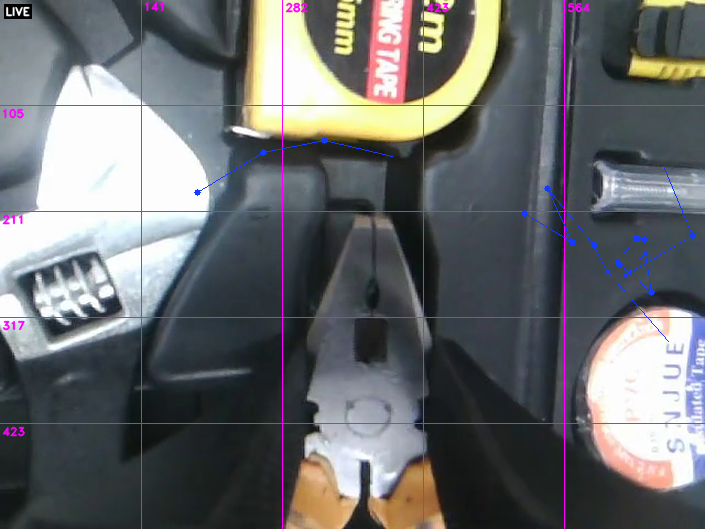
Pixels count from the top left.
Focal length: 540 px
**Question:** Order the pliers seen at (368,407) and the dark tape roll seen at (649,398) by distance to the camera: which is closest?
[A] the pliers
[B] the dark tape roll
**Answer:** [A] the pliers

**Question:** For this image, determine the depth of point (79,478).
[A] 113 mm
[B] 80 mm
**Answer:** [A] 113 mm

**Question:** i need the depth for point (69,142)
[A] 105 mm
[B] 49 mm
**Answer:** [A] 105 mm

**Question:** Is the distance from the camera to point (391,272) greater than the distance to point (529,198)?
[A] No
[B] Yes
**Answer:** [A] No

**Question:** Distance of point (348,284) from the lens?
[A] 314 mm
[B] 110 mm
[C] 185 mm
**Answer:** [B] 110 mm

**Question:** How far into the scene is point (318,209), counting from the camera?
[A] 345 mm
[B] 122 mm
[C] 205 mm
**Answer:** [B] 122 mm

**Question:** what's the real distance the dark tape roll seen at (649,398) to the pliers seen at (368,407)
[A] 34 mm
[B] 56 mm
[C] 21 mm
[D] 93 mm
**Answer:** [D] 93 mm

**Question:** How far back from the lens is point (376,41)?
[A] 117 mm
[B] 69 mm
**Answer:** [A] 117 mm

